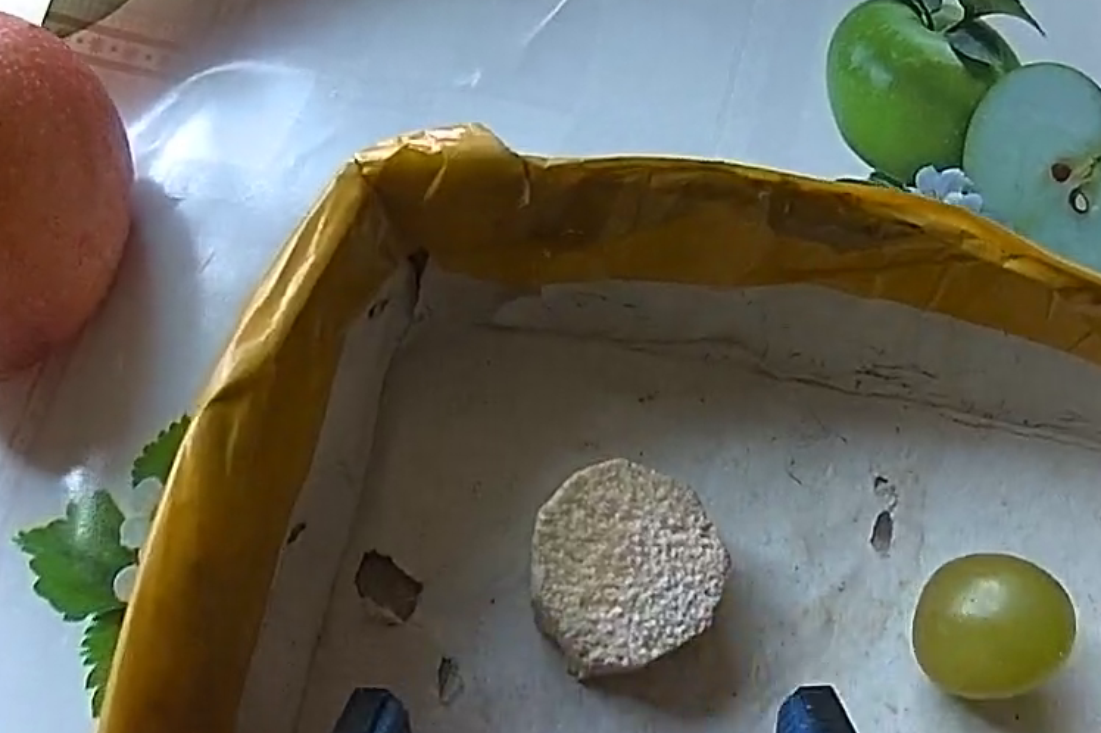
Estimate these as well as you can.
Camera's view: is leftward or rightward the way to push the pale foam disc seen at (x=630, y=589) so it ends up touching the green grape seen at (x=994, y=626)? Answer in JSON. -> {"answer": "rightward"}
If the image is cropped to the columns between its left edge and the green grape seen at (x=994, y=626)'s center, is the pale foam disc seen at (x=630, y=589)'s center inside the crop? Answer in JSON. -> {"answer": "yes"}
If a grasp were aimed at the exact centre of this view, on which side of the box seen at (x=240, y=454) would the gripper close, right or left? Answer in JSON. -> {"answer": "right"}
